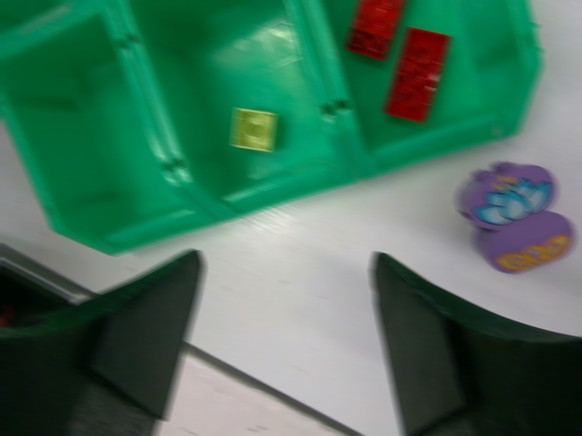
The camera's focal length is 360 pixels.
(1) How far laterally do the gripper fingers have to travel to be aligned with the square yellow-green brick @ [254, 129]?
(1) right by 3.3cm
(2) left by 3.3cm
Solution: 2
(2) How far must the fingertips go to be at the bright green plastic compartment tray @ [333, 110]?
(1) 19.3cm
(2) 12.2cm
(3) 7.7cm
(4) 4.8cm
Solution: 2
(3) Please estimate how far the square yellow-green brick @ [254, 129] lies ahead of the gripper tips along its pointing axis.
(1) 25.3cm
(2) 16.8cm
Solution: 2
